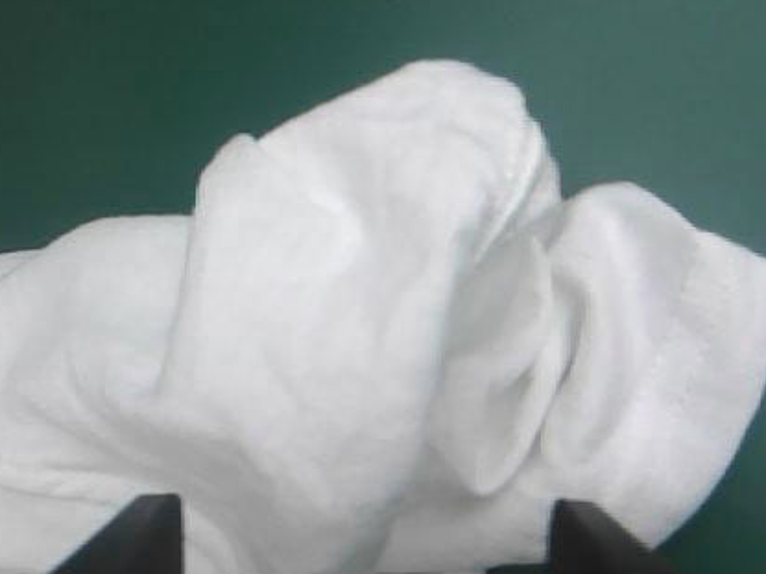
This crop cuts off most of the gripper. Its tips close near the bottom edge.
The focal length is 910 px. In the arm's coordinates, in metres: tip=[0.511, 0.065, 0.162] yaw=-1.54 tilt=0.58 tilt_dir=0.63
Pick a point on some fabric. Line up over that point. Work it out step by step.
Fabric: pixel (390, 347)
Where the gripper would land: (450, 525)
Offset right in the image ≈ 0.001 m
Offset up in the image ≈ 0.029 m
Image right, in the arm's axes = (cos(yaw), sin(yaw)) = (cos(-1.54), sin(-1.54)) = (0.031, -1.000)
Image up, in the arm's axes = (-sin(yaw), cos(yaw)) = (1.000, 0.031)
Move = offset right × image right + offset up × image up = 0.001 × (0.031, -1.000) + 0.029 × (1.000, 0.031) = (0.029, 0.000) m
Goal = tip + move = (0.511, 0.065) + (0.029, 0.000) = (0.540, 0.065) m
Distance to move = √(0.029² + 0.000²) = 0.029 m
Lined up before the move (within 0.02 m)? 0.029 ≥ 0.02, so no
